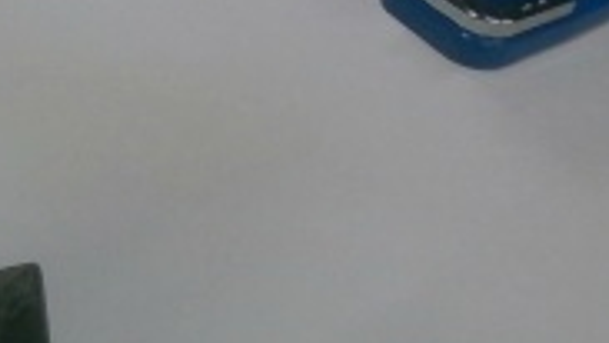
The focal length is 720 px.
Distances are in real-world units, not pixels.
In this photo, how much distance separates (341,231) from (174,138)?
0.186ft

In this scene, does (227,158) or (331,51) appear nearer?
(227,158)

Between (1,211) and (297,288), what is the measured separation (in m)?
0.08

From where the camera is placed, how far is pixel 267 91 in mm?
233

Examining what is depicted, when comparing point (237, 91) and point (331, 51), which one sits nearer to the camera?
point (237, 91)

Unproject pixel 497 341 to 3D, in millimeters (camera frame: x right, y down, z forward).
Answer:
(47, 42, 175)

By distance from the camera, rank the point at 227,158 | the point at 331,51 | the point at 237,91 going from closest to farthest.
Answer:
the point at 227,158
the point at 237,91
the point at 331,51

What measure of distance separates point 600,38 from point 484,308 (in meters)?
0.15

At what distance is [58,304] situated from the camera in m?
0.17

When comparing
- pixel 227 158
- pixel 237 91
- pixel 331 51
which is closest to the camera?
pixel 227 158

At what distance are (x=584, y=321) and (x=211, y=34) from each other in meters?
0.15

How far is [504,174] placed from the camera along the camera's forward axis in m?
0.22

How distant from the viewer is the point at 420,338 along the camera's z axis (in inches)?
6.77

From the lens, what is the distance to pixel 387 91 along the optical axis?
0.24 meters

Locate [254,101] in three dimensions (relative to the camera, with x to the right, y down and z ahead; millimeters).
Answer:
(-16, -21, 228)

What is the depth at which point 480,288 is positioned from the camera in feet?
0.61

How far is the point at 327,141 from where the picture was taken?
0.22 metres

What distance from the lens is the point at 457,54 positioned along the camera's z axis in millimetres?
255

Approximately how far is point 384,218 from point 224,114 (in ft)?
0.20

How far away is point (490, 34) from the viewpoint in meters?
0.25

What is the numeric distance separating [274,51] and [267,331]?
11.2 cm

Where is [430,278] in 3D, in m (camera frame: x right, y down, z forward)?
(0.033, 0.028, 0.186)
